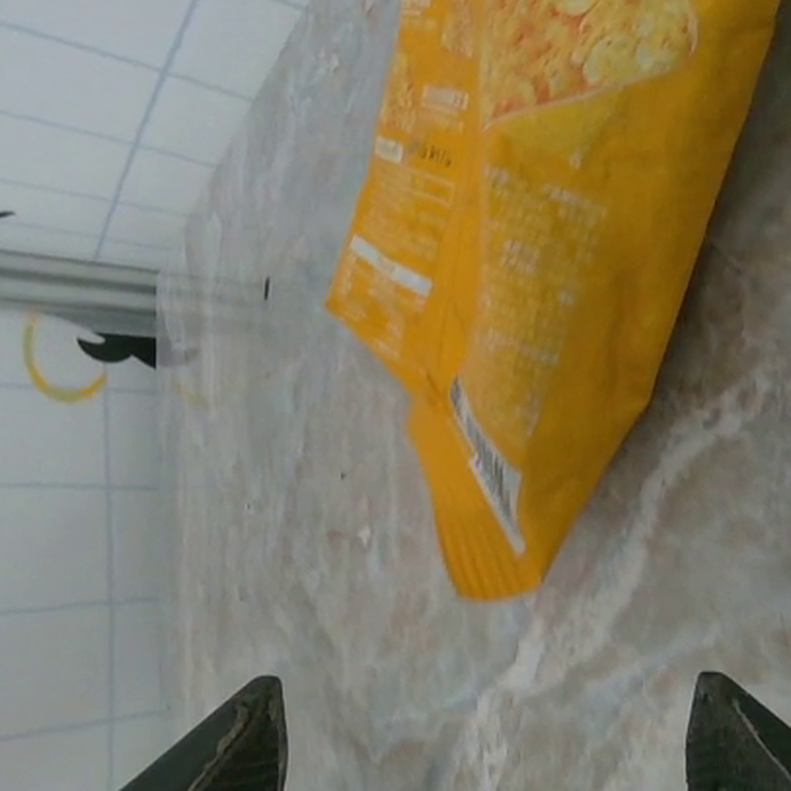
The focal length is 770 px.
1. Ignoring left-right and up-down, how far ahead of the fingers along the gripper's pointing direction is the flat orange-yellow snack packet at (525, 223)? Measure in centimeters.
5.3 cm
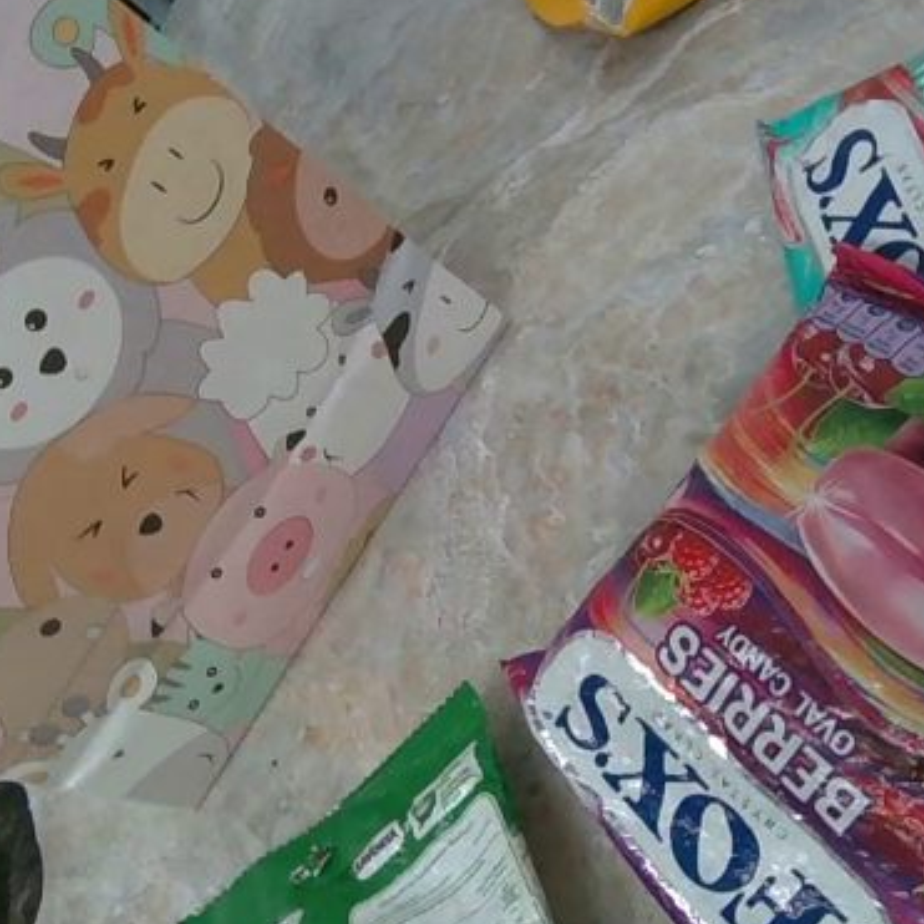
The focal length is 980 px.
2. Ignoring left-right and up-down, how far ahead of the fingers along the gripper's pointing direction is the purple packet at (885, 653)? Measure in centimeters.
8.4 cm
